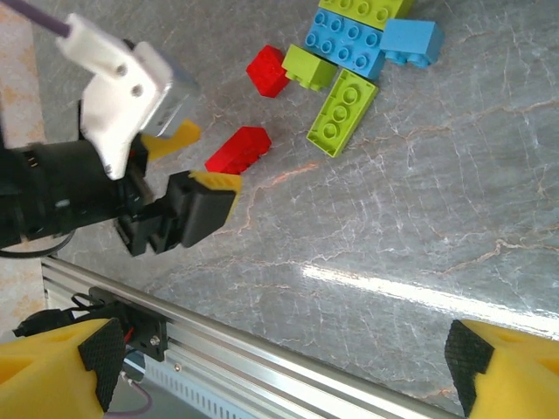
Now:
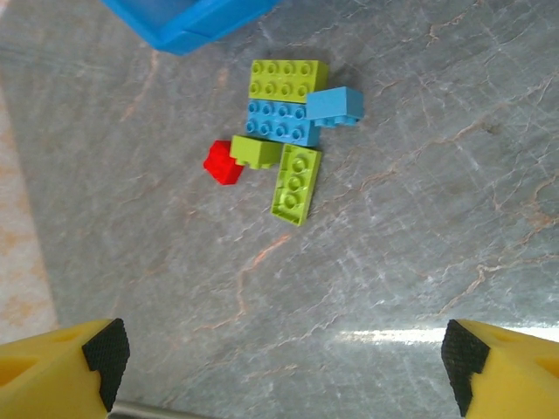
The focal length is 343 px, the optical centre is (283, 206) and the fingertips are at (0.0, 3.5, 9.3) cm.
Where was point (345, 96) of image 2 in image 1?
[430, 33]
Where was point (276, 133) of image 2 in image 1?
[338, 54]
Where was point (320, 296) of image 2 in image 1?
[331, 230]
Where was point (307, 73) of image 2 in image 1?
out of view
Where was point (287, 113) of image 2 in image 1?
[358, 35]
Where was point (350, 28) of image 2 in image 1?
out of view
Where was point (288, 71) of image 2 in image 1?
out of view
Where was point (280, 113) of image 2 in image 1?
[350, 34]
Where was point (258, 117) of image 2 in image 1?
[324, 31]
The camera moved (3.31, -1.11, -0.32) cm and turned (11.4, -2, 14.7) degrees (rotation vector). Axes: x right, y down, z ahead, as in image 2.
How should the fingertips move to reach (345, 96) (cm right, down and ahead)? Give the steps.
Match in image 1: (430, 33)
Lens distortion: small
With the camera's turn undone = (430, 33) rotated by (-11.4, 2, -14.7) degrees = (394, 80)
Disparity in x = 394 - 345 = 49 px
Pixels from centre = 394 - 283 = 111 px
Depth = (focal length × move right - pixels from centre × move ahead) / disparity = (343 × 3.31 - 111 × (-0.32)) / 49 = (1135.33 - (-35.52)) / 49 = 1170.85 / 49 = 23.9 cm
Right of the camera = (x - centre x) × depth / focal length = (345 - 283) × 23.9 / 343 = 4.3 cm
Down from the camera = (y - centre y) × depth / focal length = (96 - 206) × 23.9 / 343 = -7.7 cm
Offset = (right, down, depth) - fingertips = (4.3, -7.7, 23.9) - (0.0, 3.5, 9.3) = (4.3, -11.2, 14.6) cm
Between the fingers? no
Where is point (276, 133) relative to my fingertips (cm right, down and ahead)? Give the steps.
Match in image 1: (338, 54)
Lens distortion: small
With the camera's turn undone = (338, 54) rotated by (-11.4, 2, -14.7) degrees = (317, 119)
Disparity in x = 317 - 276 = 41 px
Pixels from centre = 317 - 283 = 34 px
Depth = (focal length × move right - pixels from centre × move ahead) / disparity = (343 × 3.31 - 34 × (-0.32)) / 41 = (1135.33 - (-10.88)) / 41 = 1146.21 / 41 = 28.0 cm
Right of the camera = (x - centre x) × depth / focal length = (276 - 283) × 28.0 / 343 = -0.6 cm
Down from the camera = (y - centre y) × depth / focal length = (133 - 206) × 28.0 / 343 = -6.0 cm
Offset = (right, down, depth) - fingertips = (-0.6, -6.0, 28.0) - (0.0, 3.5, 9.3) = (-0.6, -9.5, 18.7) cm
Between the fingers? no
